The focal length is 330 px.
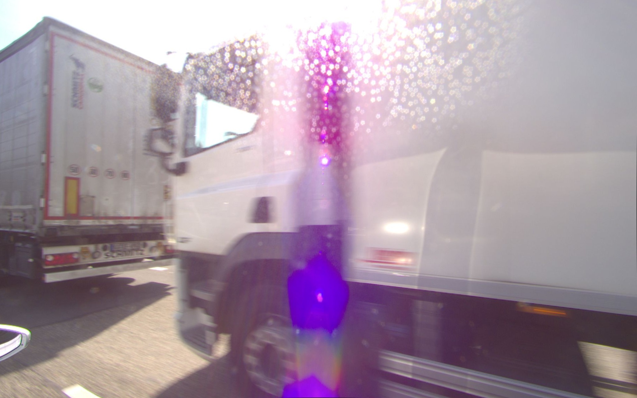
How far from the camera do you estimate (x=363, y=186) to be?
1.73m

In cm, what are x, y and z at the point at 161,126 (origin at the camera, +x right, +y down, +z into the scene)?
(-116, -56, 240)

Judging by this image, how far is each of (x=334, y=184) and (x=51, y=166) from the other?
4.61 metres

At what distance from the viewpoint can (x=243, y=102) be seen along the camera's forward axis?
7.56ft

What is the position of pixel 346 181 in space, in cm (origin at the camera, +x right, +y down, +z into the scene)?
(20, -17, 243)

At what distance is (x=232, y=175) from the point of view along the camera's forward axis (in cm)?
249

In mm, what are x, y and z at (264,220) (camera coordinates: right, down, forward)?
(-361, 99, 2187)

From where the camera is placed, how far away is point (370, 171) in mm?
1668

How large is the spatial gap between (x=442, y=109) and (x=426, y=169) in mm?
270

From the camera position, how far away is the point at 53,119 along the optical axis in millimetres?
4615

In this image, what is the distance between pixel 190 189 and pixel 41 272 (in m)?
3.83

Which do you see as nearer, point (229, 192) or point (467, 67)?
point (467, 67)

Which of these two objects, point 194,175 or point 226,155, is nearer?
point 226,155

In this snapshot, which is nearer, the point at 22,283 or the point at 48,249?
the point at 48,249

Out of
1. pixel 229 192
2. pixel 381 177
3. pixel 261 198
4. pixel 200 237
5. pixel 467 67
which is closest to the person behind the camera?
pixel 467 67

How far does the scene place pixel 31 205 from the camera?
4812mm

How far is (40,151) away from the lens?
458cm

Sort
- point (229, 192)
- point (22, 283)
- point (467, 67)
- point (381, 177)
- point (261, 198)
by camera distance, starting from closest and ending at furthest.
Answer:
point (467, 67), point (381, 177), point (261, 198), point (229, 192), point (22, 283)

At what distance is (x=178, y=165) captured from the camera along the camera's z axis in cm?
278

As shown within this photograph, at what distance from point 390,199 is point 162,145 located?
2.11 metres

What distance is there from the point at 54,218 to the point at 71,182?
1.76ft

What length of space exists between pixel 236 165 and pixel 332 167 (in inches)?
30.7

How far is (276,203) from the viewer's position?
6.99 feet
